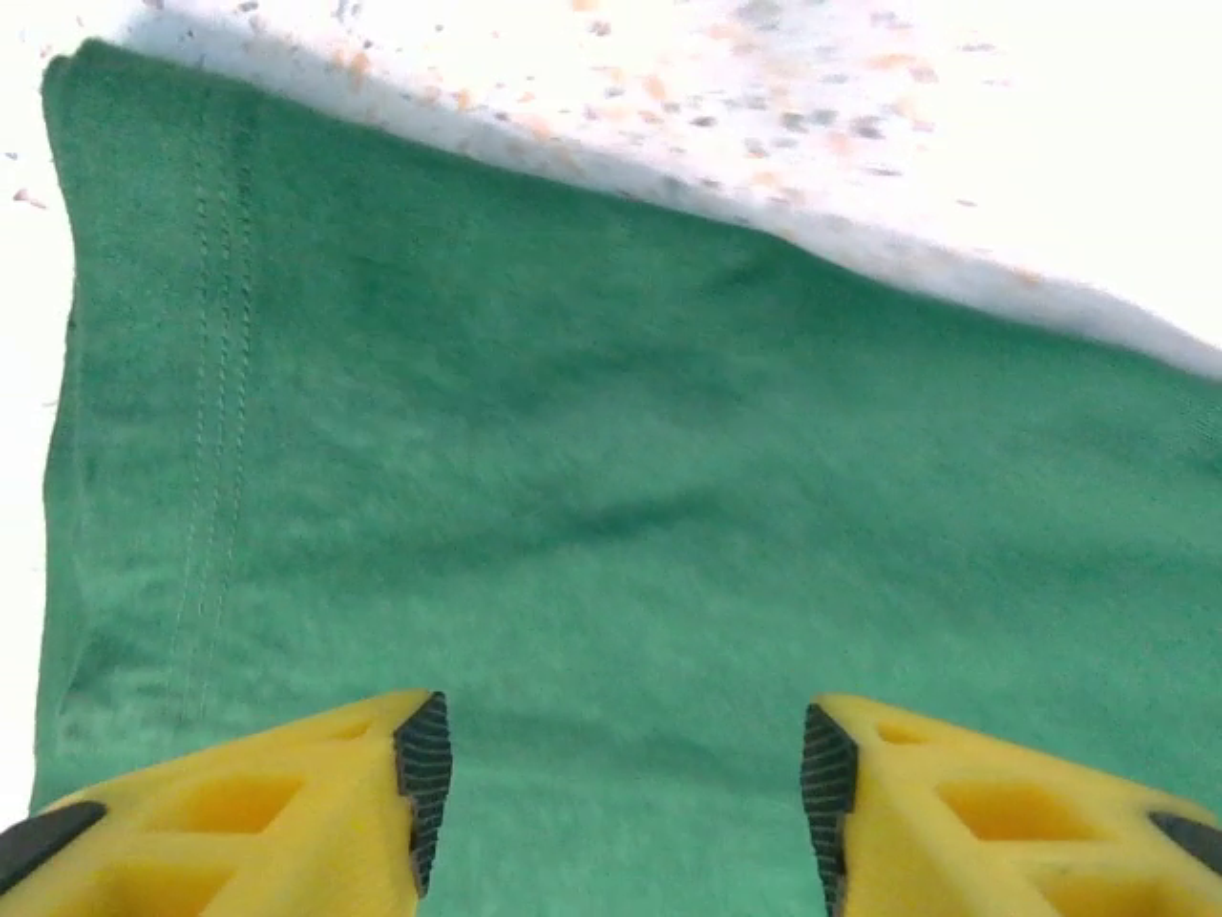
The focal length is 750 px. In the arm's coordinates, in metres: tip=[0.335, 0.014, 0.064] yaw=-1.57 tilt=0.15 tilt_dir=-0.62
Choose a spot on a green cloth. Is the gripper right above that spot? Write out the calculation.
Green cloth: pixel (617, 472)
Where the gripper would land: (597, 539)
Error right in the image ~ 0.004 m
Error up in the image ~ 0.014 m
Image right, in the arm's axes = (cos(yaw), sin(yaw)) = (cos(-1.57), sin(-1.57)) = (0.001, -1.000)
Image up, in the arm's axes = (-sin(yaw), cos(yaw)) = (1.000, 0.001)
Move = error right * image right + error up * image up = 0.004 * (0.001, -1.000) + 0.014 * (1.000, 0.001) = (0.014, -0.004) m
Goal = tip + move = (0.335, 0.014) + (0.014, -0.004) = (0.349, 0.010) m
Length of the move = sqrt(0.014**2 + (-0.004)**2) = 0.015 m
Lined up (within 0.02 m)? 0.015 < 0.02, so yes
